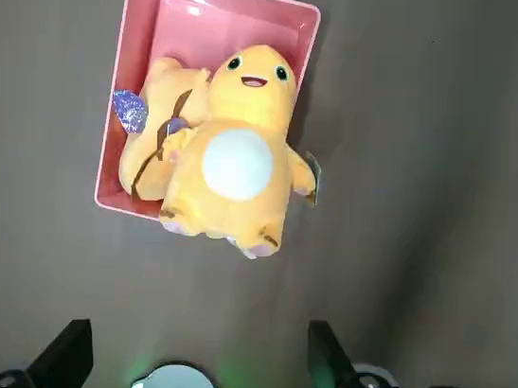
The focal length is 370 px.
From the fingertips, how would one move along the gripper's axes to arrive at the yellow doll at pixel (238, 169)?
right: 0.02 meters / up: 0.06 meters / forward: 0.24 meters
